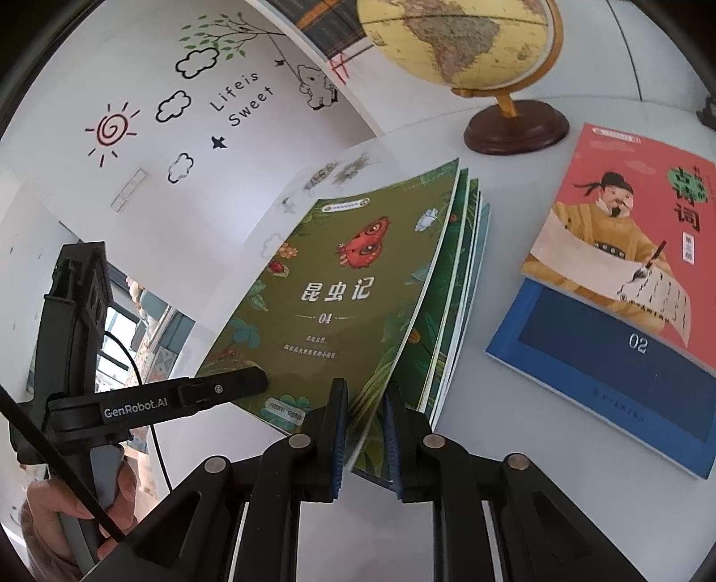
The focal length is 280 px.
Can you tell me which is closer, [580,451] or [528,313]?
[580,451]

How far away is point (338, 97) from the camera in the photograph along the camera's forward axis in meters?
1.60

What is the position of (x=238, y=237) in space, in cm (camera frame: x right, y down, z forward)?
(-66.0, -42.7, 133.7)

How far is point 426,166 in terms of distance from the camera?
0.30m

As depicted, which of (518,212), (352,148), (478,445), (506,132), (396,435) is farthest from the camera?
(352,148)

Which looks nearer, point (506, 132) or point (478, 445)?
point (478, 445)

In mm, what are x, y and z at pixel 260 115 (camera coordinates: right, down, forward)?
(-613, -1221, 1254)

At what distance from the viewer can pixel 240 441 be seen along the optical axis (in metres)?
0.24

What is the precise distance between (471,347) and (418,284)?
0.05 meters

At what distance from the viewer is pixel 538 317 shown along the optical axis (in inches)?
5.28

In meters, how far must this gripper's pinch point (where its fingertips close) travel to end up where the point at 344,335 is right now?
0.04

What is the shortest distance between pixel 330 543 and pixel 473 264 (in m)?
0.21

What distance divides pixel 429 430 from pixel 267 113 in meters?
1.85

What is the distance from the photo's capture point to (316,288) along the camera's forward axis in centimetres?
20.0

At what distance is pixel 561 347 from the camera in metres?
0.12

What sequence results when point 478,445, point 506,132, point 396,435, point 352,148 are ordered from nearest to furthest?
point 396,435 < point 478,445 < point 506,132 < point 352,148

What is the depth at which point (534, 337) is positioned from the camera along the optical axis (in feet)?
0.43

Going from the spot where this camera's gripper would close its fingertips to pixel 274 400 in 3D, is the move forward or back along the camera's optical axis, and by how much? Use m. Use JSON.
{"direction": "forward", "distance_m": 0.033}

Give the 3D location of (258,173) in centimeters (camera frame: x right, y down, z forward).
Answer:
(-58.7, -82.1, 133.7)

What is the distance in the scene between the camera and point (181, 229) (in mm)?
1111

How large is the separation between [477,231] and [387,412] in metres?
0.15

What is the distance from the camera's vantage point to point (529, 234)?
0.556ft

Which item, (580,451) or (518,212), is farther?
(518,212)

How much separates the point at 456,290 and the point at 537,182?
148mm

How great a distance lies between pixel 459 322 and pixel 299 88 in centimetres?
205.3

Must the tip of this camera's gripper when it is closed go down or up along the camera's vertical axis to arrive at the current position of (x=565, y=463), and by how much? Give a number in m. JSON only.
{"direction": "down", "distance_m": 0.035}

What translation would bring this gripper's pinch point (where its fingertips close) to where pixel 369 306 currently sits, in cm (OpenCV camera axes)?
(0.4, -4.3, 3.5)
